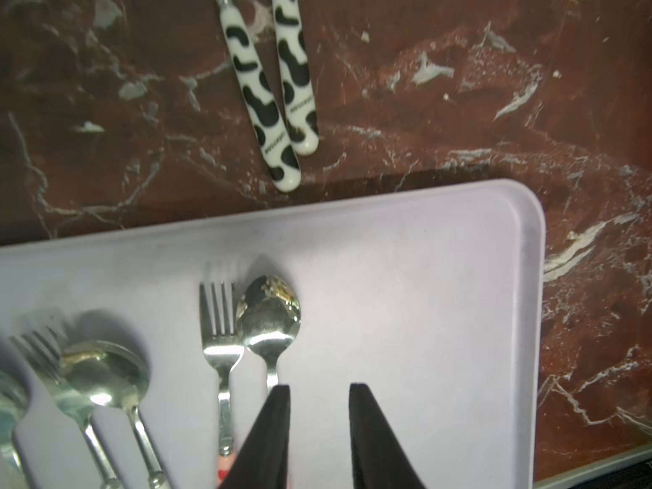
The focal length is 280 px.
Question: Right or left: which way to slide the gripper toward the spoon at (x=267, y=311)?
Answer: left

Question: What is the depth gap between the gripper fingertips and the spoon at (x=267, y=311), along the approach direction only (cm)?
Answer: 5.5

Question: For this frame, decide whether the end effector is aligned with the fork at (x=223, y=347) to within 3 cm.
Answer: no

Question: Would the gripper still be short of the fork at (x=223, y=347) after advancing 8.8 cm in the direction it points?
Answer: no

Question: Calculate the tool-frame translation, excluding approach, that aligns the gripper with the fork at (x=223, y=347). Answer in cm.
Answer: 5.6 left, 4.1 down

